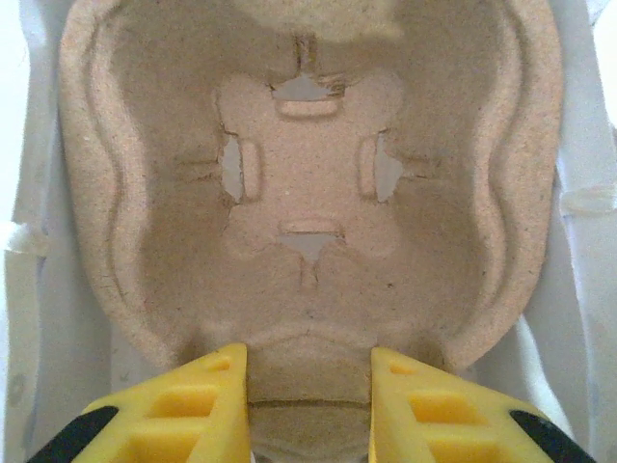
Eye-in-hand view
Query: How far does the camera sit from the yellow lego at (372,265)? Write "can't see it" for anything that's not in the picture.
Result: can't see it
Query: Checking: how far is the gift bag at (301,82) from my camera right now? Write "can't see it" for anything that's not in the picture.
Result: can't see it
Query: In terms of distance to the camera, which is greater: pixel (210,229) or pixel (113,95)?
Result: Pixel (210,229).
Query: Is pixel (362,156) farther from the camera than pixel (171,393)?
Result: Yes.
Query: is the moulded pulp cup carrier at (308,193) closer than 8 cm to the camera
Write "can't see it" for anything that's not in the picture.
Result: No.
